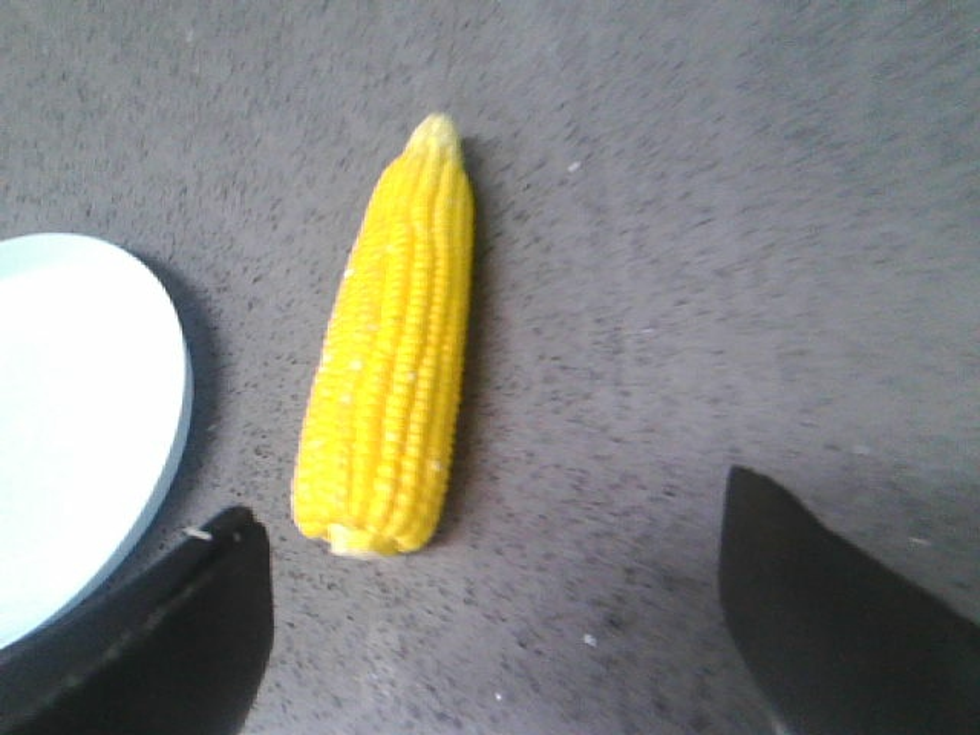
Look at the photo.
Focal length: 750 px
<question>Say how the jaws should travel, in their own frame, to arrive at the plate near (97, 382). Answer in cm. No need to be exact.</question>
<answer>Move 17 cm to the left, 6 cm down and 20 cm forward.</answer>
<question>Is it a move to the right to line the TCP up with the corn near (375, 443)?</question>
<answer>Nope</answer>
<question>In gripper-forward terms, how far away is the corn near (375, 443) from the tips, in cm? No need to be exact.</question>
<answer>Something like 12 cm.</answer>
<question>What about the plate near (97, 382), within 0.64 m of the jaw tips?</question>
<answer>Yep</answer>
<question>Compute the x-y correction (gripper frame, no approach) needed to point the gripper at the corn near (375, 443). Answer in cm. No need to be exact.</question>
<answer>Aligning the claw with the corn near (375, 443) in the tool frame takes 4 cm to the left and 4 cm down.</answer>
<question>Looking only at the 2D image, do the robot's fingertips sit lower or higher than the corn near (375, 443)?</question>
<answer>In the 2D image, the robot's fingertips appear lower than the corn near (375, 443).</answer>
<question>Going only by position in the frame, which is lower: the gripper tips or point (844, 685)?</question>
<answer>In the frame, point (844, 685) appears lower than the gripper tips.</answer>
